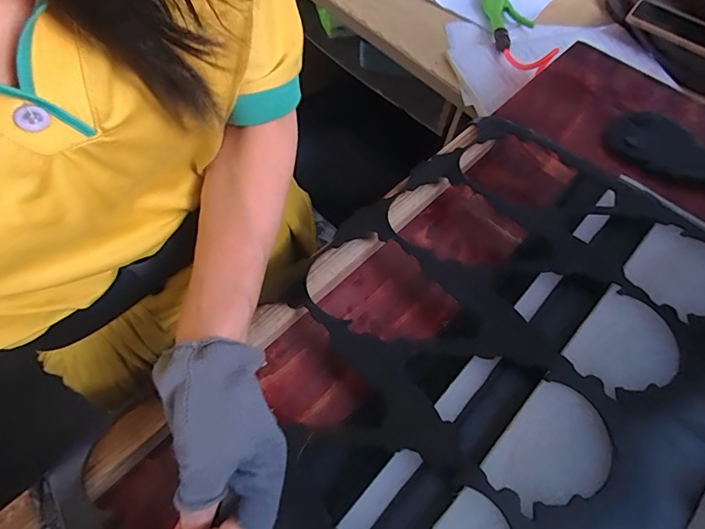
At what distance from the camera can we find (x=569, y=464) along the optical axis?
0.299 m

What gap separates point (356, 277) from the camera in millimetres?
435

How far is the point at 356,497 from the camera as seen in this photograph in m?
0.304

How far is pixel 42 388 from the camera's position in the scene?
1.333 metres

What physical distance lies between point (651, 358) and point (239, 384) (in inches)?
11.91

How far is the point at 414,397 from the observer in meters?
0.335

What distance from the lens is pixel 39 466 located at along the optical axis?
121.3 cm

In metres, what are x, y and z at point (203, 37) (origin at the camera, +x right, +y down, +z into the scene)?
(-0.070, -0.107, 0.209)

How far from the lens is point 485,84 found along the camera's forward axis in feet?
2.278

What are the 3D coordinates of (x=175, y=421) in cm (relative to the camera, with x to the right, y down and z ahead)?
(-9.7, 8.6, 25.6)

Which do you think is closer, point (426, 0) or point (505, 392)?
point (505, 392)

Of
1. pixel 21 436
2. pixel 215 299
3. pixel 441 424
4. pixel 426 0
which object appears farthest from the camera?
pixel 21 436

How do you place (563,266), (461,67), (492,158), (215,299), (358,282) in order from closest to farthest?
1. (215,299)
2. (563,266)
3. (358,282)
4. (492,158)
5. (461,67)

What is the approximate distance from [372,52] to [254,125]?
62.0cm

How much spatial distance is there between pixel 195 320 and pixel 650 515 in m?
0.313

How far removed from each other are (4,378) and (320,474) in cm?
136.4

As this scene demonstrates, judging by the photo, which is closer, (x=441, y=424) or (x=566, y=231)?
(x=441, y=424)

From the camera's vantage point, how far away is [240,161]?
1.053 ft

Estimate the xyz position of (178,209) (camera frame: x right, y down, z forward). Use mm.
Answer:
(-130, -42, 340)

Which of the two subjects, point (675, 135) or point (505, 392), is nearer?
point (505, 392)

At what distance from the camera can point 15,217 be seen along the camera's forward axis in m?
0.220

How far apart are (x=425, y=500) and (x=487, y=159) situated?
37.6 cm

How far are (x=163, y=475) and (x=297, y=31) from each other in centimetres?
35.2
